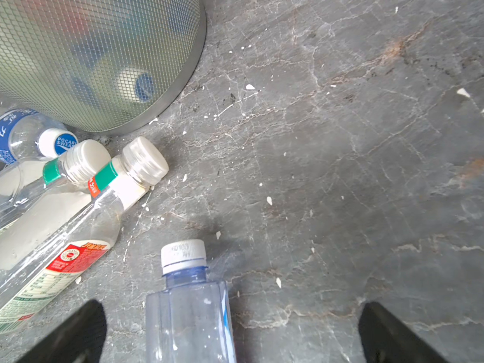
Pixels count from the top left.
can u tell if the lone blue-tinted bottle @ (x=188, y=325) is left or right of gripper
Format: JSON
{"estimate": "left"}

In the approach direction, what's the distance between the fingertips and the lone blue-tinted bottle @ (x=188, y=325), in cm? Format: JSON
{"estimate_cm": 3.7}

